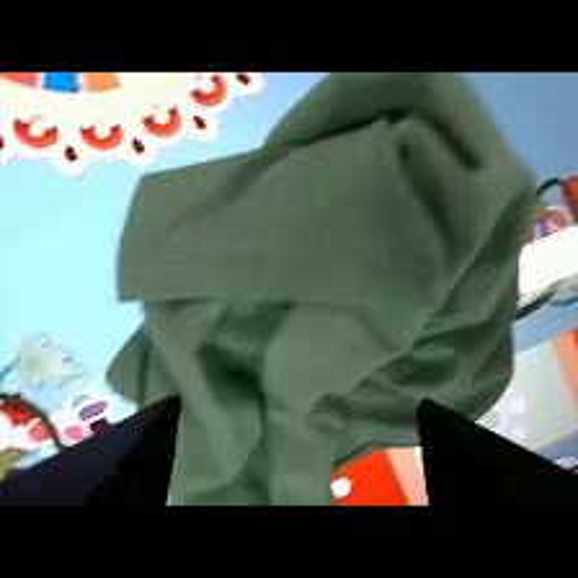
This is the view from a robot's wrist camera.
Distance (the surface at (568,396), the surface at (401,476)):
13 cm
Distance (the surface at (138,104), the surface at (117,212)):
6 cm
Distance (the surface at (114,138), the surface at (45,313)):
11 cm
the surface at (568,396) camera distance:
43 cm
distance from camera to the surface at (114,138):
36 cm
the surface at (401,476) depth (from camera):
41 cm
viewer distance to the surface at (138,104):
35 cm
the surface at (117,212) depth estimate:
36 cm
